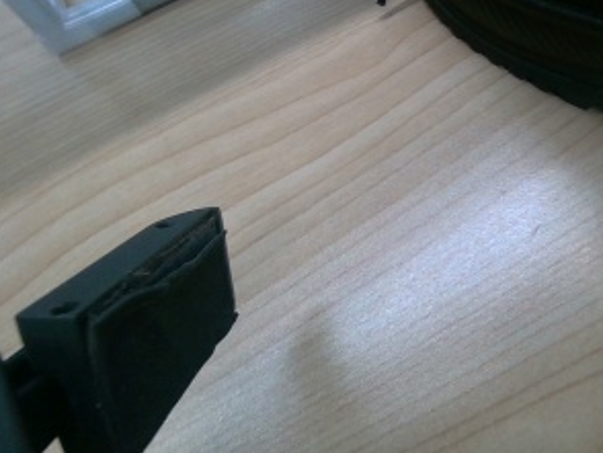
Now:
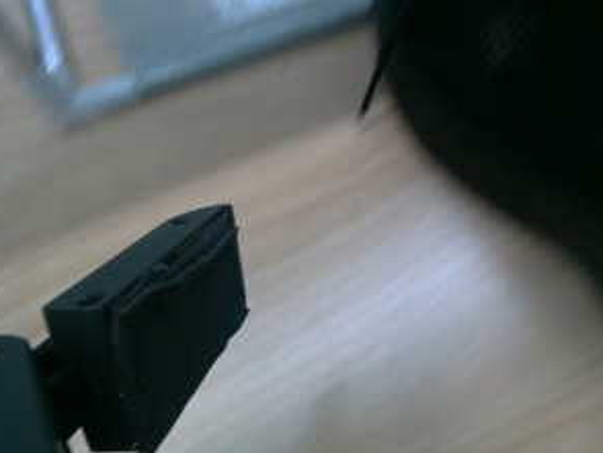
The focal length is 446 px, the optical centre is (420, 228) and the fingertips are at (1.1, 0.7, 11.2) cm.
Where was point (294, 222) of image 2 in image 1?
[313, 127]
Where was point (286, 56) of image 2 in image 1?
out of view
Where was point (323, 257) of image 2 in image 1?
[348, 161]
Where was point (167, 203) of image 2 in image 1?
[175, 122]
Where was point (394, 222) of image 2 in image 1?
[427, 116]
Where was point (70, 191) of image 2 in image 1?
[74, 116]
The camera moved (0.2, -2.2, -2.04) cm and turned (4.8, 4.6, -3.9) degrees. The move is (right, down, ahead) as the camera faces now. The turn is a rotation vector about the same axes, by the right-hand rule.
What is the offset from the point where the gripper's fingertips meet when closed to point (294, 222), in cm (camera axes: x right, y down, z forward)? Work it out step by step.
In image 1: (313, 127)
Lens distortion: small
With the camera's turn undone = (313, 127) rotated by (-4.8, -4.6, 3.9) degrees = (282, 156)
Parallax in y = 156 − 222 = -66 px
Pixels from centre = 156 − 228 = -72 px
Depth = (focal length × move down − pixels from centre × move ahead) ÷ parallax = (446 × (-2.2) − (-72) × (-2.04)) ÷ (-66) = (-981.2 − 146.88) ÷ (-66) = -1128.08 ÷ (-66) = 17.1 cm
Right of the camera = (x − centre x) × depth ÷ focal length = (294 − 420) × 17.1 ÷ 446 = -4.8 cm
Down from the camera = (y − centre y) × depth ÷ focal length = (222 − 228) × 17.1 ÷ 446 = -0.2 cm
From the fingertips = (right, down, depth) − fingertips = (-4.8, -0.2, 17.1) − (1.1, 0.7, 11.2) = (-5.9, -0.9, 5.9) cm
Between the fingers? no
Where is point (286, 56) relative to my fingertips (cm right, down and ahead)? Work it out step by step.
In image 1: out of view, so can't triangulate
Depth ≈ 20.9 cm
Right of the camera = (x − centre x) × depth ÷ focal length = (286 − 420) × 20.9 ÷ 446 = -6.3 cm
Down from the camera = (y − centre y) × depth ÷ focal length = (56 − 228) × 20.9 ÷ 446 = -8.1 cm
From the fingertips = (right, down, depth) − fingertips = (-6.3, -8.1, 20.9) − (1.1, 0.7, 11.2) = (-7.4, -8.8, 9.7) cm
Between the fingers? no
